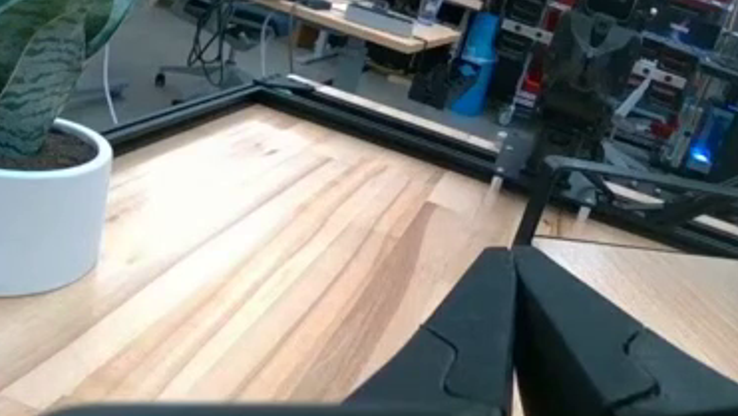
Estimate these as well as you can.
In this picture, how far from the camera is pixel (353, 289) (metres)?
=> 0.476 metres
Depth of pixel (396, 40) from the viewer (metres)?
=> 1.961 metres
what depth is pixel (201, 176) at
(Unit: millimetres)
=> 592 millimetres
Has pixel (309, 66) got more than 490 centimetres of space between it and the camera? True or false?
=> false
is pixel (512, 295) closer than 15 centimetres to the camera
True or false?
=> true
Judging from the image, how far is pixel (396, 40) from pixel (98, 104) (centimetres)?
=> 180.5 centimetres
